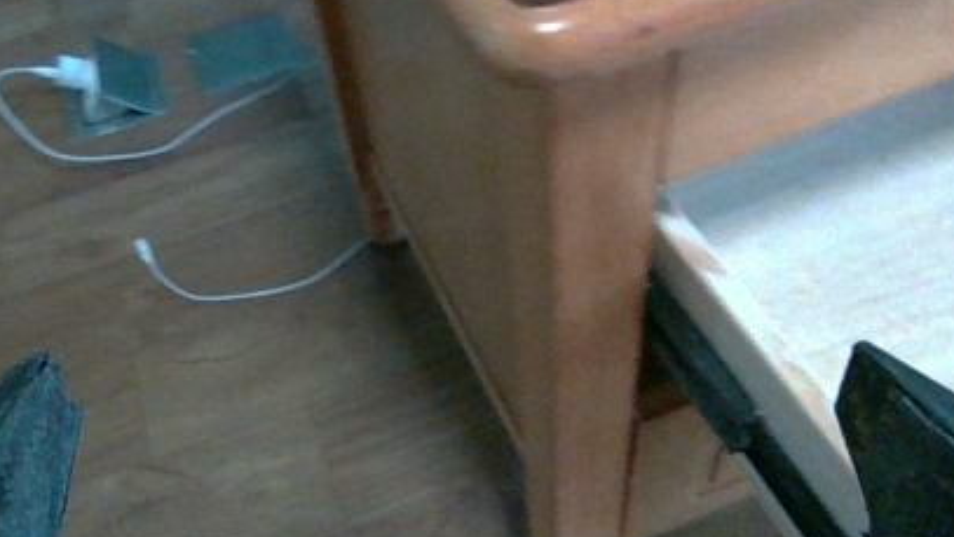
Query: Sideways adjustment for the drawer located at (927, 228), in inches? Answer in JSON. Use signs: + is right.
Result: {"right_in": 9.5}
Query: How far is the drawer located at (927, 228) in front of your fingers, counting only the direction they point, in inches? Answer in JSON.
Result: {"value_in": 10.5}
